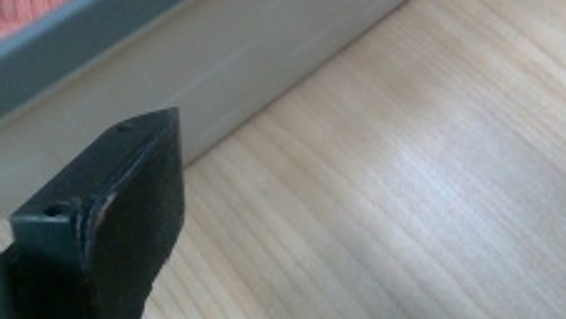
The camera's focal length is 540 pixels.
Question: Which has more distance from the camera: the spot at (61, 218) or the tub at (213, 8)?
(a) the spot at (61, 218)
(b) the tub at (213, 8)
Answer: b

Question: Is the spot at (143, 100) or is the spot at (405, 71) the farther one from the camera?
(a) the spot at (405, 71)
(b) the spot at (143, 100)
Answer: a

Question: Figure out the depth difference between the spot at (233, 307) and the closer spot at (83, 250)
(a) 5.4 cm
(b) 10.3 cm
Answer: b

